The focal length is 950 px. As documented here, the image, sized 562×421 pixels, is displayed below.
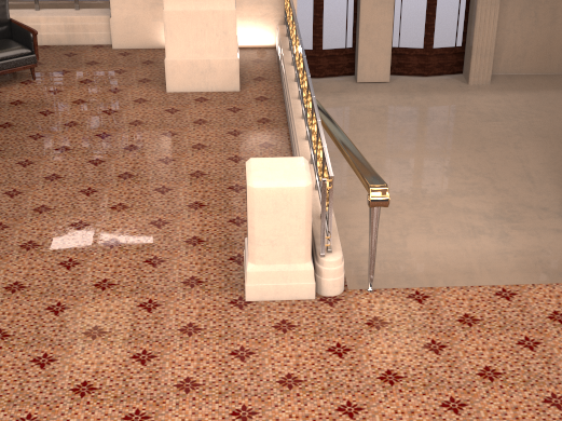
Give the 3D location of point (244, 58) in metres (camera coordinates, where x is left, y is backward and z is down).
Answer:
(0.38, -10.10, -1.58)

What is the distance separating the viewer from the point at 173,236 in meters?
6.72

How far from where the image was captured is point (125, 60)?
32.9 feet

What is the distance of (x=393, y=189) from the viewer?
14087mm

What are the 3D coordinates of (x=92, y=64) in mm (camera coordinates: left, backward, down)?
(1935, -9931, -1492)

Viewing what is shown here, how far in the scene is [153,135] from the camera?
831 centimetres

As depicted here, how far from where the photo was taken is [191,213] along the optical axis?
7.04 metres

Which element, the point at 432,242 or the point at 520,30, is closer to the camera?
the point at 432,242

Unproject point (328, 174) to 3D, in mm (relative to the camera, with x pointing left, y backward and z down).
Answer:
(-296, -5918, -222)

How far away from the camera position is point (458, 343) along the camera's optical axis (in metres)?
5.58

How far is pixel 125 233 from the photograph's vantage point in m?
6.76

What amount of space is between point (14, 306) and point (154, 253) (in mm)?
1029

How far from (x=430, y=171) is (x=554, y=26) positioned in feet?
17.6

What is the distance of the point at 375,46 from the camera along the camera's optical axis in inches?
696

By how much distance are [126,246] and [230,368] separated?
5.22 ft

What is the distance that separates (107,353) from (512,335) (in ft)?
7.91

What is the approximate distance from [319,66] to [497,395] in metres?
13.5

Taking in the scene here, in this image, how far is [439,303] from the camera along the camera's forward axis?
5.96m

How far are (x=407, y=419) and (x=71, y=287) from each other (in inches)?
94.7

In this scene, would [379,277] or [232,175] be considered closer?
[232,175]

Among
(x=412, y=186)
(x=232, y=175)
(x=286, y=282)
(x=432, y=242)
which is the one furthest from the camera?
(x=412, y=186)

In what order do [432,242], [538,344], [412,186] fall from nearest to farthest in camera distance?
[538,344] → [432,242] → [412,186]

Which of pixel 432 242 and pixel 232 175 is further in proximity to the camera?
pixel 432 242
